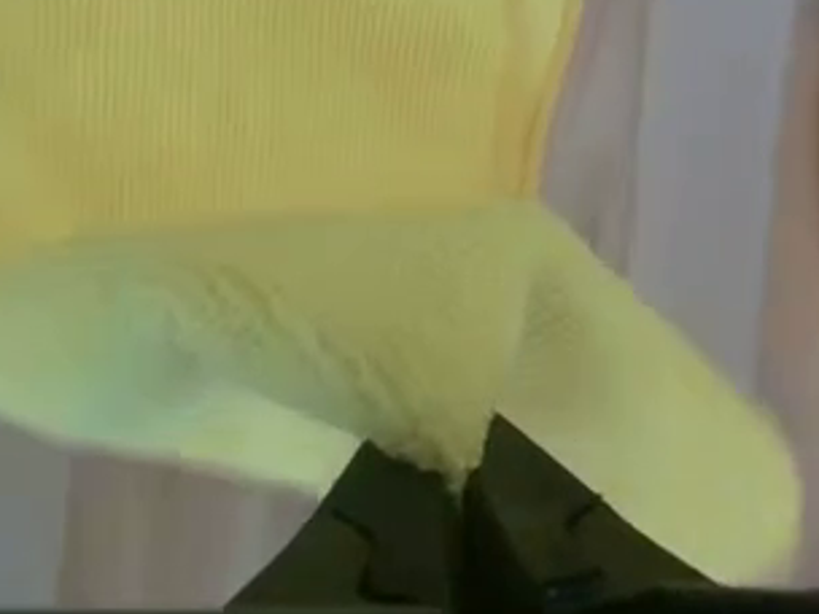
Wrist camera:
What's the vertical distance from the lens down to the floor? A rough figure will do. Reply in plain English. The lens's height over the floor is 19 centimeters.
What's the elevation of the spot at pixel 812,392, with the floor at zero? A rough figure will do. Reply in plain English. Measured up from the floor, the spot at pixel 812,392 is at 0 centimeters.
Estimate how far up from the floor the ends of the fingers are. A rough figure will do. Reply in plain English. The tool tip's height over the floor is 9 centimeters.
